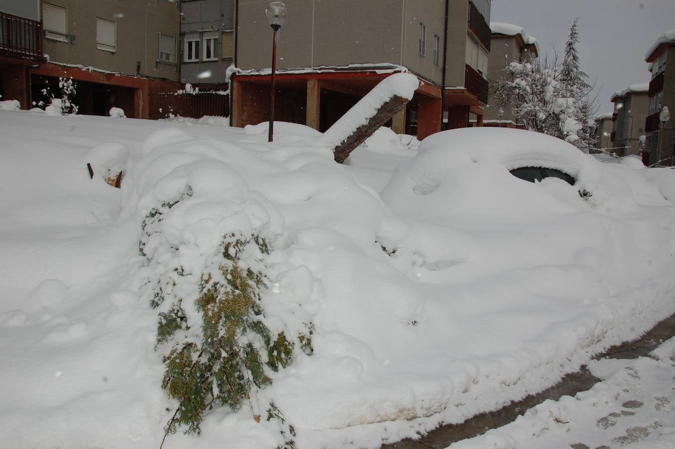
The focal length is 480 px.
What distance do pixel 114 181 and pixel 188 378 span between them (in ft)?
11.2

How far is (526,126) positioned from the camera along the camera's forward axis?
62.3ft

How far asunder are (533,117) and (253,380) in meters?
18.3

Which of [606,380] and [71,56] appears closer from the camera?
[606,380]

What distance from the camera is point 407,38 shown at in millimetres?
14328

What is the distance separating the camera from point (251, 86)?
54.0 ft

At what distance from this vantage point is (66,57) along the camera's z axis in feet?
58.1

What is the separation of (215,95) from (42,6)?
663 centimetres

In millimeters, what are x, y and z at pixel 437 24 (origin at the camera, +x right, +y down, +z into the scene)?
(3579, -7185, 17266)

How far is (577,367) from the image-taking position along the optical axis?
4.04 m

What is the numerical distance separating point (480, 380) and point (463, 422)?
0.37 m

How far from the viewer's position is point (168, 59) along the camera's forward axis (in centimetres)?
2153

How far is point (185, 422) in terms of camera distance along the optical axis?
2727 millimetres

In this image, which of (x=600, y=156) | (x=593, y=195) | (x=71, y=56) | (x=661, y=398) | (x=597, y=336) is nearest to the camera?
(x=661, y=398)

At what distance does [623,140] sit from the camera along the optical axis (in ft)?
149

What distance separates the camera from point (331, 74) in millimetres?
14602

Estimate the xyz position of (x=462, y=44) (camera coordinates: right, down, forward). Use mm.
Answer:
(4632, -6679, 17875)

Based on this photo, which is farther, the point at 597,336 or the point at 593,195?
the point at 593,195

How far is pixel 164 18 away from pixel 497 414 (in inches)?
887

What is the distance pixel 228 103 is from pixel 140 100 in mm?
4388

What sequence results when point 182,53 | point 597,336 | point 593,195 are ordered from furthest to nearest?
point 182,53 → point 593,195 → point 597,336

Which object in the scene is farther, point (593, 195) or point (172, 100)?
point (172, 100)

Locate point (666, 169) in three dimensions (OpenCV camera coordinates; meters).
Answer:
(7.51, -1.26, 10.98)
